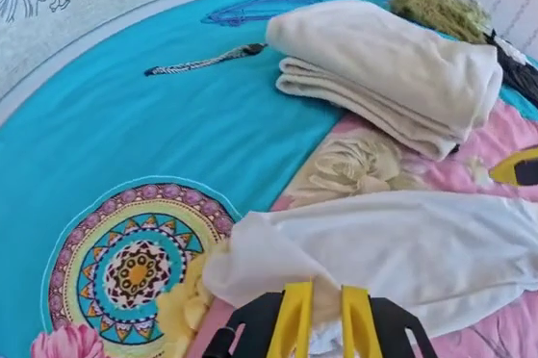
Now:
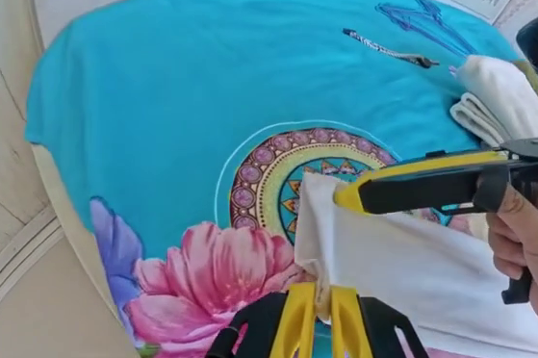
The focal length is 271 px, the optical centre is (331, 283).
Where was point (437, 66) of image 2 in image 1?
[267, 46]
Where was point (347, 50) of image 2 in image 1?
[148, 92]
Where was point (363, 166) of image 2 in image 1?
[149, 215]
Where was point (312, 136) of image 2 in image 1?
[102, 212]
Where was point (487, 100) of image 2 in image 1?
[303, 53]
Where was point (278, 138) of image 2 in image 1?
[74, 232]
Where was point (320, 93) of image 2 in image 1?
[111, 161]
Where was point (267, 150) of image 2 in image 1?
[66, 250]
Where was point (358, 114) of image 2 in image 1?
[147, 159]
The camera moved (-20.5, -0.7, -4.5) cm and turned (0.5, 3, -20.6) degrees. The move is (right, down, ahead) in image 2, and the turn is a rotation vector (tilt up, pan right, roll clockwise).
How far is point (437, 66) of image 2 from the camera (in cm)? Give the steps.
Same point in image 1: (267, 46)
Lens distortion: too large to triangulate
Depth by eye: about 46.4 cm
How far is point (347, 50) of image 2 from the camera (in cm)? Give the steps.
Same point in image 1: (148, 92)
Lens distortion: too large to triangulate
Depth by eye: about 33.8 cm
